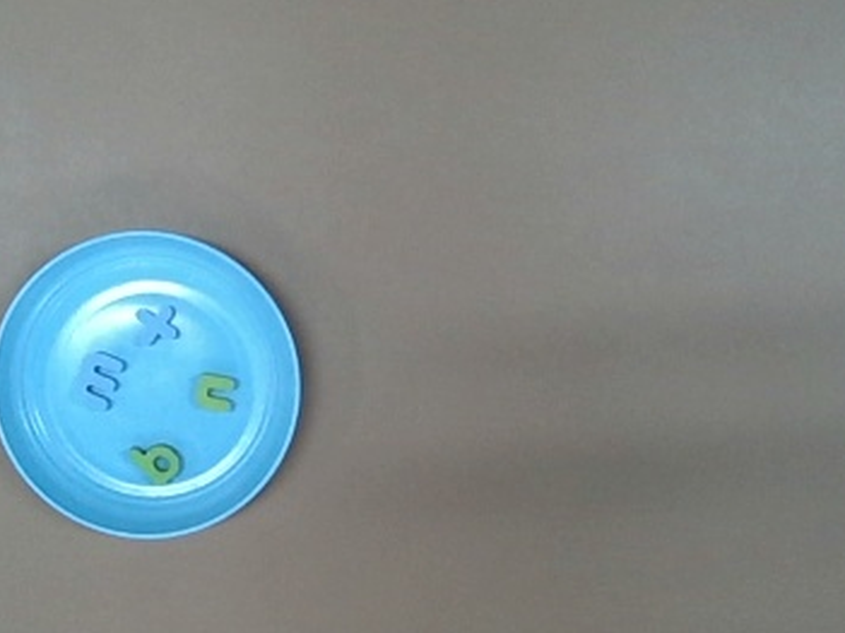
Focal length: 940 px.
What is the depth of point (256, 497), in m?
0.633
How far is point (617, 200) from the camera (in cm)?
61.3
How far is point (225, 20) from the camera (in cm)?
59.7
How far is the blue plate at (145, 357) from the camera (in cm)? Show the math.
True size ≈ 19.9 cm
Edge pixels: (145, 232), (145, 537)
Size in pixels = 537 - 232 = 305 px
Depth = focal length · true size / size in pixels = 940 · 19.9 / 305 = 61.3 cm
